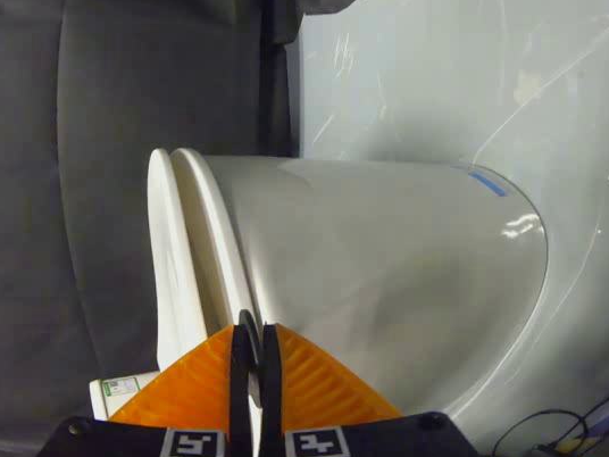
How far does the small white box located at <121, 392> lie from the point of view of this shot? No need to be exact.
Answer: Close to 47 cm.
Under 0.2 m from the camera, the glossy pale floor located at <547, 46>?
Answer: no
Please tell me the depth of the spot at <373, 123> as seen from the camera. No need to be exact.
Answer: I'd estimate 58 cm.
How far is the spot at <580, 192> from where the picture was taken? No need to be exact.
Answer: About 29 cm from the camera.
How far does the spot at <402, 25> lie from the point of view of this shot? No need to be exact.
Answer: It's 46 cm away.
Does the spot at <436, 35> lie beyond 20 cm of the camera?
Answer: yes
